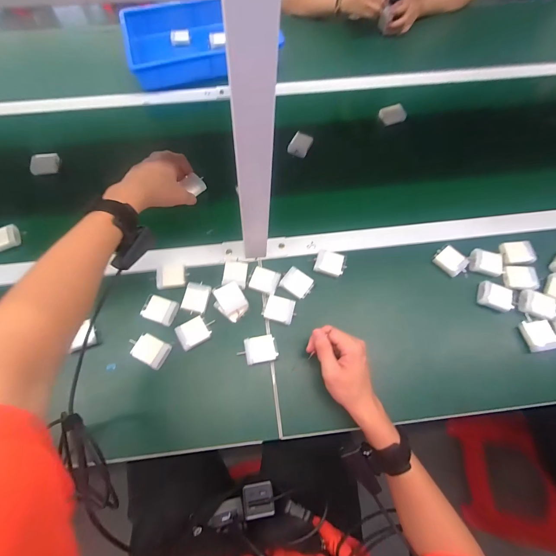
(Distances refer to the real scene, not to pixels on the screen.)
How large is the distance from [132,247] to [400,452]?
0.452 metres

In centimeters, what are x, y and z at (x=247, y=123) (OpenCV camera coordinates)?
(-3.0, -14.9, 28.6)

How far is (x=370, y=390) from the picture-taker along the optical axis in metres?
0.420

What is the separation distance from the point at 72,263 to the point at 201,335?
214mm

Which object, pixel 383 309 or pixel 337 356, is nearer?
pixel 337 356

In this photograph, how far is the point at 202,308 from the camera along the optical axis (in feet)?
1.630

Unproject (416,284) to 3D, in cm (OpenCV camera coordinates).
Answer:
(23.8, 1.2, 52.1)

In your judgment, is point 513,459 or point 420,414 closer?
point 420,414

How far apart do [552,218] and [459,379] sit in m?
0.422

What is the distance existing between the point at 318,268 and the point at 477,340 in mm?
289

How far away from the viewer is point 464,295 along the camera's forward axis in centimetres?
53.4

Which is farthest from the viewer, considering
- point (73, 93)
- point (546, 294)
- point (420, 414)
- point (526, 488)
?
point (73, 93)

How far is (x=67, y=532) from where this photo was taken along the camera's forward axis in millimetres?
238

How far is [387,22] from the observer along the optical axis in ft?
2.695

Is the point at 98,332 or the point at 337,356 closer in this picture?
the point at 337,356

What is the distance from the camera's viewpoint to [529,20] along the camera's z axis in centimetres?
122.4

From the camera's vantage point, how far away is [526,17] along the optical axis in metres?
1.220

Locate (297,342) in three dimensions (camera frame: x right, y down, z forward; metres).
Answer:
(0.032, 0.107, 0.492)

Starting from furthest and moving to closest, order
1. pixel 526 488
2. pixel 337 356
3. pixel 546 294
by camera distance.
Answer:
pixel 526 488 > pixel 546 294 > pixel 337 356

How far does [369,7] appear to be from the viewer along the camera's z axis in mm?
773

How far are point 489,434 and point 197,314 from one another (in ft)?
3.030

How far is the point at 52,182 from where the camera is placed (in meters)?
0.941

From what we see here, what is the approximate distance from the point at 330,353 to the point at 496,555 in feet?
6.465
